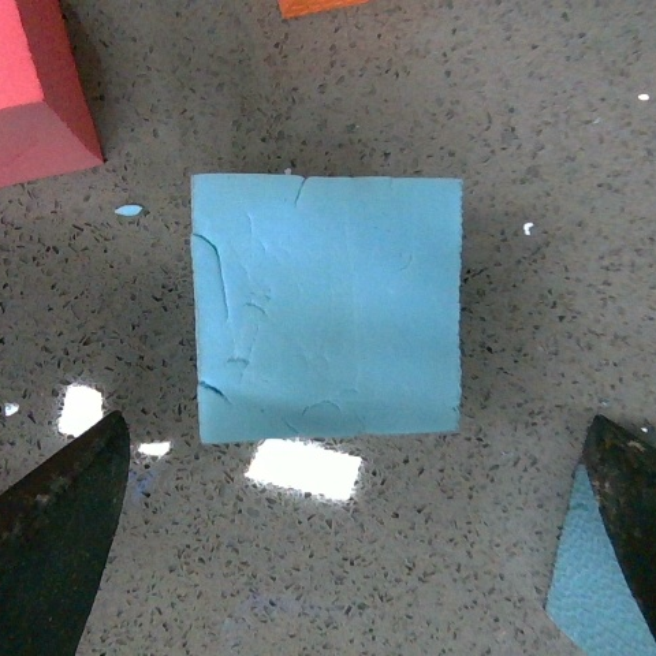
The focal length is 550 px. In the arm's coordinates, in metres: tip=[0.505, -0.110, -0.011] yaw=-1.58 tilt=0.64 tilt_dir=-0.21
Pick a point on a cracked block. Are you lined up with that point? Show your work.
Cracked block: at (328, 324)
Spot straight below the gripper: (332, 426)
Offset right in the image: about -0.001 m
Offset up in the image: about 0.023 m
Image right, in the arm's axes = (cos(yaw), sin(yaw)) = (cos(-1.58), sin(-1.58)) = (-0.009, -1.000)
Image up, in the arm's axes = (-sin(yaw), cos(yaw)) = (1.000, -0.009)
Move = offset right * image right + offset up * image up = -0.001 * (-0.009, -1.000) + 0.023 * (1.000, -0.009) = (0.023, 0.001) m
Target = tip + move = (0.505, -0.110) + (0.023, 0.001) = (0.528, -0.109) m
Length of the move = sqrt(0.023^2 + 0.001^2) = 0.023 m
Lined up (within 0.02 m)? 0.023 >= 0.02, so no
